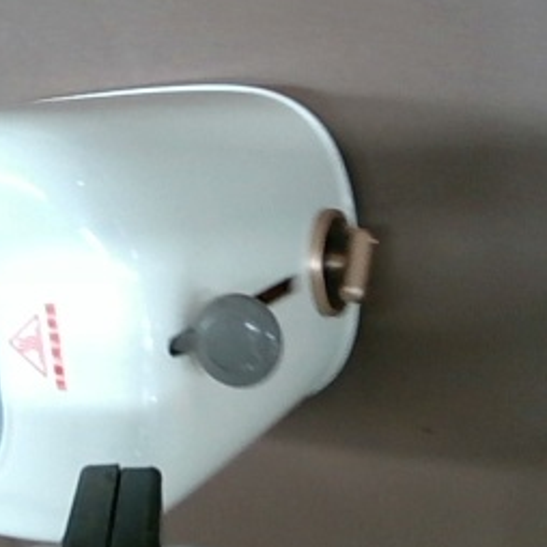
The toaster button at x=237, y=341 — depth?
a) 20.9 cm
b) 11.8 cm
a)
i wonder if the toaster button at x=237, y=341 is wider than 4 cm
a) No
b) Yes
a)
